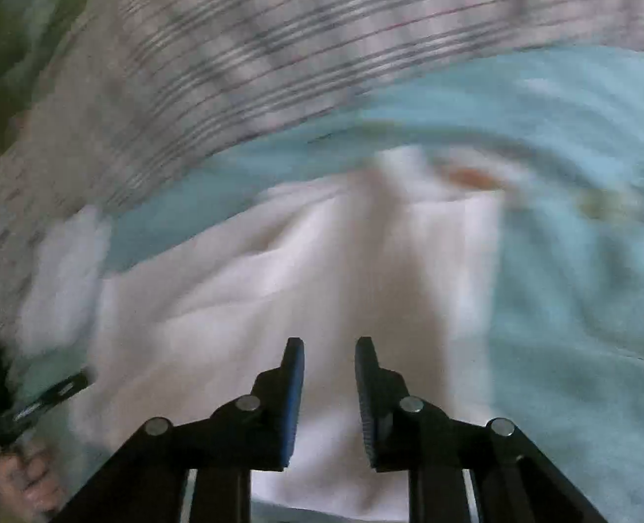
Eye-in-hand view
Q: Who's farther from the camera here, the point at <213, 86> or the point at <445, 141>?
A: The point at <213, 86>
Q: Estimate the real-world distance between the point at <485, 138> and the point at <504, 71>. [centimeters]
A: Around 11.0 cm
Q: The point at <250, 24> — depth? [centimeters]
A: Around 26.8 cm
